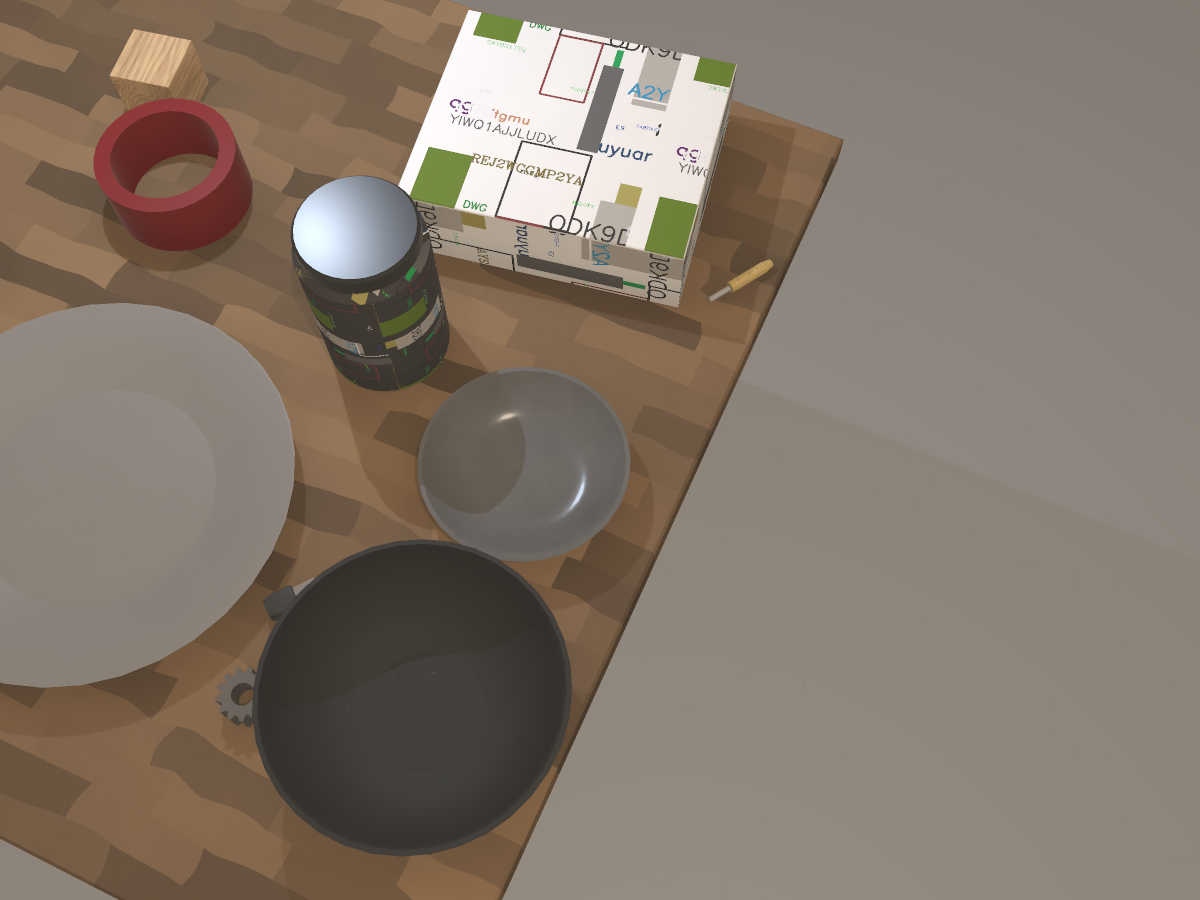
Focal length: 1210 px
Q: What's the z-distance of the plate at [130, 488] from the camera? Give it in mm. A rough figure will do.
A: 798
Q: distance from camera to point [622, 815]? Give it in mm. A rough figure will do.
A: 1511
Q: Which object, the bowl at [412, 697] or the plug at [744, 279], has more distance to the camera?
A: plug
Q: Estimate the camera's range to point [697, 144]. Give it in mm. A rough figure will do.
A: 843
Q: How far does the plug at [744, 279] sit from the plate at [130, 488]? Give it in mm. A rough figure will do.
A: 442
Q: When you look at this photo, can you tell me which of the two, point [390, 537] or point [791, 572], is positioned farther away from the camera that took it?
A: point [791, 572]
